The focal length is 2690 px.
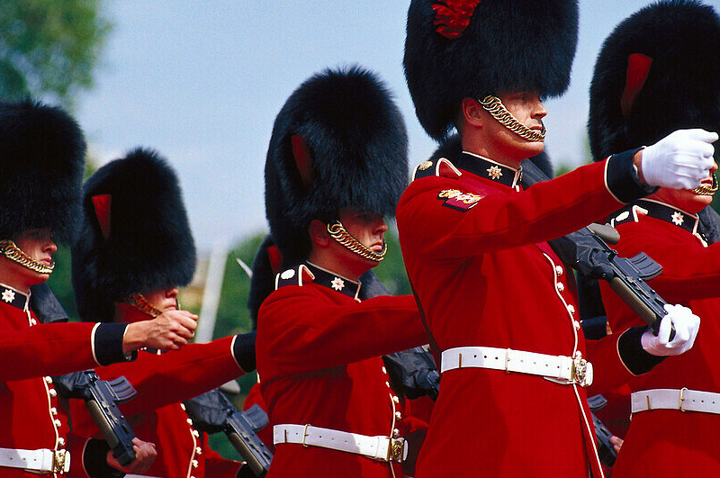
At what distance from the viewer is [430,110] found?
8.26m

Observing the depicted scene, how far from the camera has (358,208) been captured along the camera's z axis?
10.6 meters

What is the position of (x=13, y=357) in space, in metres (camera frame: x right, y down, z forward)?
(-1.23, 0.42, 9.57)

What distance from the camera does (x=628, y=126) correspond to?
33.6 ft

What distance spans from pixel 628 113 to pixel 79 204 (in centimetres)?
301

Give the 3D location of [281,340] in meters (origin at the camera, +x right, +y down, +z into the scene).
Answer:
(-0.27, 0.35, 9.37)

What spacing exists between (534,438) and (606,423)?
5.45m

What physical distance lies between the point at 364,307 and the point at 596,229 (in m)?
0.89

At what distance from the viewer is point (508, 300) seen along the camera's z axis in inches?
282

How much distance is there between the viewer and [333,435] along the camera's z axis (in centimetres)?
938

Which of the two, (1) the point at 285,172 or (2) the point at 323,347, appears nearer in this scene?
(2) the point at 323,347

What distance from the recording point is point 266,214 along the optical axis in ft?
37.1

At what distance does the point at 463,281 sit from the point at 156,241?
6.10 metres

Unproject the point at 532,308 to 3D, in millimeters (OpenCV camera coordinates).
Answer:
(460, 185, 7188)

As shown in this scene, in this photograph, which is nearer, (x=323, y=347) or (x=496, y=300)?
(x=496, y=300)

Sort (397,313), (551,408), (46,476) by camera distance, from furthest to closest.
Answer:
(46,476) > (397,313) > (551,408)

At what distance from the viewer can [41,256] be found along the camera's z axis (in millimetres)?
11106

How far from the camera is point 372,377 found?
9688 mm

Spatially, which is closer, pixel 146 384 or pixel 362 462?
pixel 362 462

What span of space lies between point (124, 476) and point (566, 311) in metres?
4.40

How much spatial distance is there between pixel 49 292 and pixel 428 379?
2.49 meters

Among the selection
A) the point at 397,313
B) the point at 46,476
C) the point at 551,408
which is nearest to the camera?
the point at 551,408

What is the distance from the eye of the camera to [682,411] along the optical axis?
29.3ft
